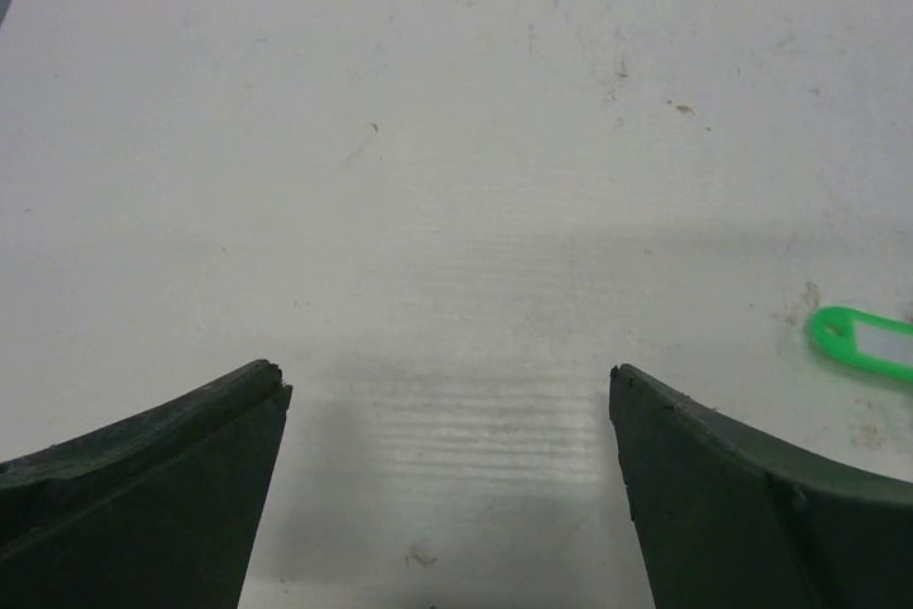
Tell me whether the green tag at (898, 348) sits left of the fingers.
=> No
